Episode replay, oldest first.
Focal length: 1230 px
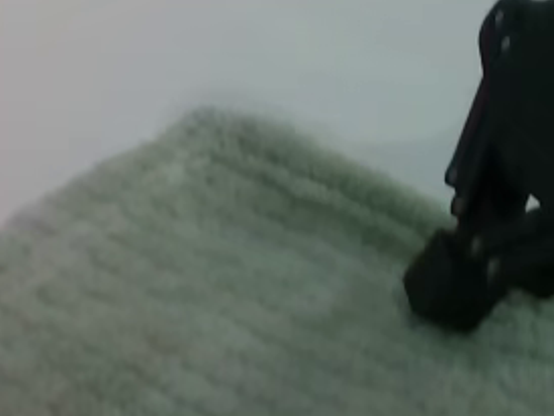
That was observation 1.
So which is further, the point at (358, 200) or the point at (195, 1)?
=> As for the point at (358, 200) and the point at (195, 1), the farther away is the point at (195, 1).
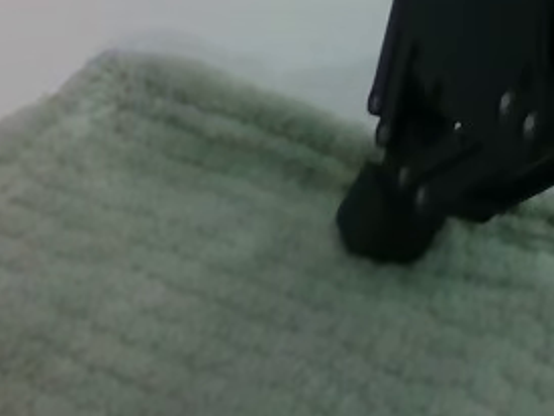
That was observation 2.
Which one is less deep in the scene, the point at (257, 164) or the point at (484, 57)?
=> Depth-wise, of the point at (257, 164) and the point at (484, 57), the nearer is the point at (484, 57).
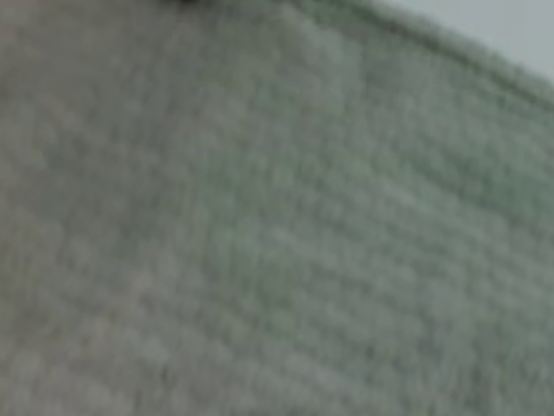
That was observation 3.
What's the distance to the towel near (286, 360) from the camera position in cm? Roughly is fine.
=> From the lens, the towel near (286, 360) is about 32 centimeters away.
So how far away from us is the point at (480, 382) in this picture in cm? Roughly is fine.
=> The camera depth at the point at (480, 382) is 33 centimeters.
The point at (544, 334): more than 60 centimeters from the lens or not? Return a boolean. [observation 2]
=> False
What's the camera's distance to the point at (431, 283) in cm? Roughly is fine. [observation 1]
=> By my estimate, the point at (431, 283) is 30 centimeters from the camera.
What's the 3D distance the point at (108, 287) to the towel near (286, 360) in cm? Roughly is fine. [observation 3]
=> A string stretched from the point at (108, 287) to the towel near (286, 360) would measure 5 centimeters.
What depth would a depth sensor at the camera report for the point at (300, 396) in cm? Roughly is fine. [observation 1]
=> The distance between the lens and the point at (300, 396) is 29 centimeters.
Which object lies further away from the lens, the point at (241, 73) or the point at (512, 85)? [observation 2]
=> Out of the point at (241, 73) and the point at (512, 85), the one further from the camera is the point at (241, 73).
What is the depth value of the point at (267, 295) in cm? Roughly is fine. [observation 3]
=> The image puts the point at (267, 295) at a depth of 33 centimeters.
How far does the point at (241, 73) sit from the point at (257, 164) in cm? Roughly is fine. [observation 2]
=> The distance from the point at (257, 164) to the point at (241, 73) is 5 centimeters.
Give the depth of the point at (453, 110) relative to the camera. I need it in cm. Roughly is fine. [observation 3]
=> The z-distance from the camera to the point at (453, 110) is 40 centimeters.
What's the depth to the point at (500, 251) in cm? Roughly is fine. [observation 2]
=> The camera depth at the point at (500, 251) is 29 centimeters.
